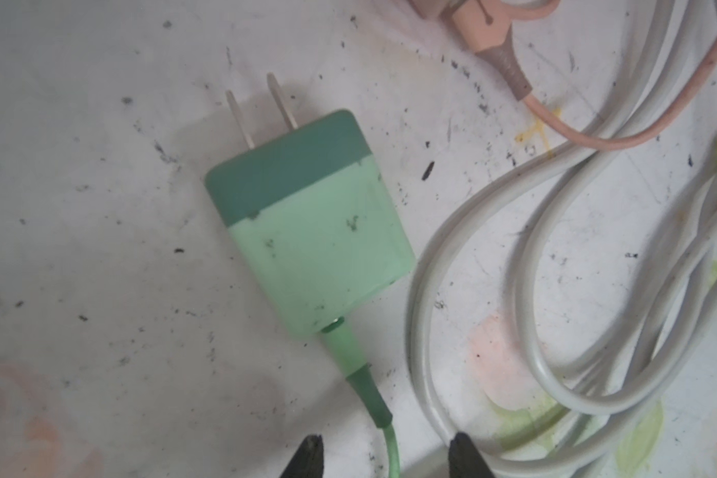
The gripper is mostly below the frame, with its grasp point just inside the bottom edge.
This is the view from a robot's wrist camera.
Q1. how far in front of the tool tip is the prong at pixel column 271, row 79, along the approach
[1] 20.1 cm [2] 5.6 cm [3] 10.6 cm [4] 3.0 cm
A1. [2] 5.6 cm

Q2. Determine the left-right offset of the prong at pixel column 271, row 79 from the fingertips.
[1] right by 3.6 cm [2] left by 3.6 cm
A2. [2] left by 3.6 cm

Q3. For a straight-on approach to the plug at pixel column 302, row 201, what lateral and vertical repositioning does the gripper need first?
[1] right by 2.2 cm and up by 6.1 cm [2] left by 2.2 cm and down by 6.1 cm [3] left by 2.2 cm and up by 6.1 cm [4] right by 2.2 cm and down by 6.1 cm
A3. [3] left by 2.2 cm and up by 6.1 cm

Q4. How far is the plug at pixel column 302, row 201 from where the picture was taken?
[1] 8.9 cm [2] 15.0 cm
A4. [1] 8.9 cm

